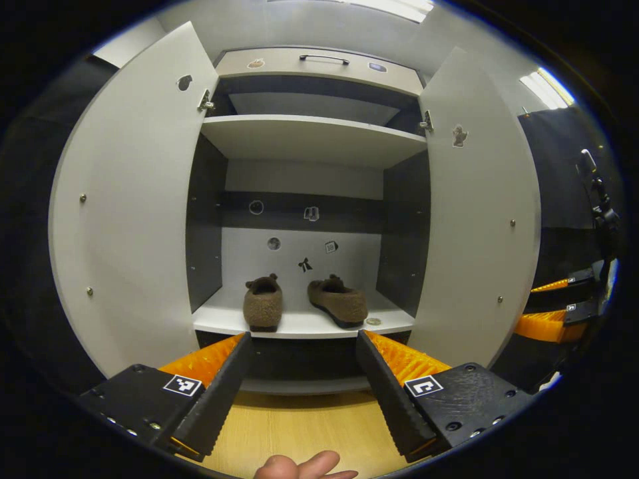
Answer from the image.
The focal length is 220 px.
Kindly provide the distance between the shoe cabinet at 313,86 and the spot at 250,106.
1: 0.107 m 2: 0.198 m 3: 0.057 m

2

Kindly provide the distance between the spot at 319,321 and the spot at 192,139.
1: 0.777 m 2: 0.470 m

2

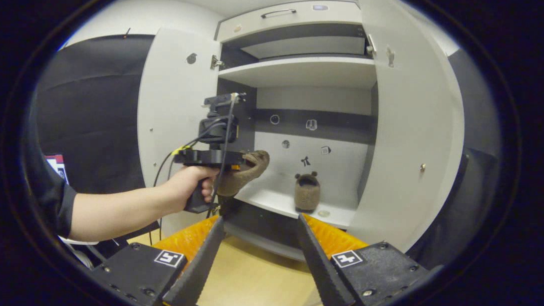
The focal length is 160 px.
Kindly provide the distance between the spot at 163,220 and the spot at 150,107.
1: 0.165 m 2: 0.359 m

2

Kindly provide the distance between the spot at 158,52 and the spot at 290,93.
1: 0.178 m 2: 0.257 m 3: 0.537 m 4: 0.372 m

3

